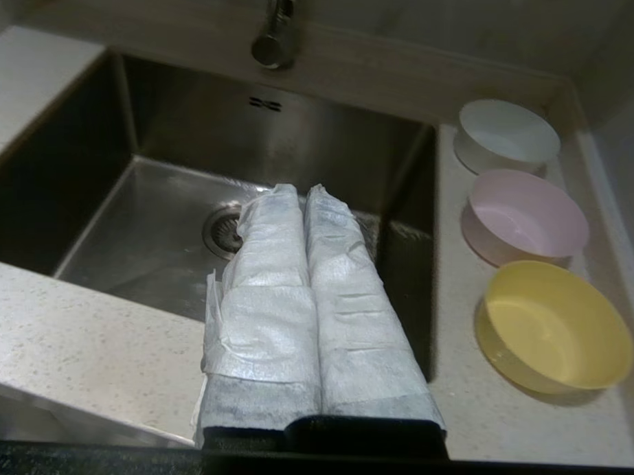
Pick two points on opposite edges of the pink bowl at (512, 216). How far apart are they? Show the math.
Physical size ≈ 12.7 cm
Opposite edges: (461, 219), (582, 213)
Apparent size = √((582 - 461)² + (219 - 213)²) = 121 px
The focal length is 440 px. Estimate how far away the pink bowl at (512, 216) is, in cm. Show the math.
Distance from the camera = focal length · physical size / apparent size = 440 · 12.7 / 121 = 46.2 cm
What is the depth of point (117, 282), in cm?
66.6
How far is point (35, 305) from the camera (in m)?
0.389
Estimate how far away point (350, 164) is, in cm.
71.6
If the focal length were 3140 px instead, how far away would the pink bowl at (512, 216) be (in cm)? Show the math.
Distance from the camera = focal length · physical size / apparent size = 3140 · 12.7 / 121 = 329.6 cm
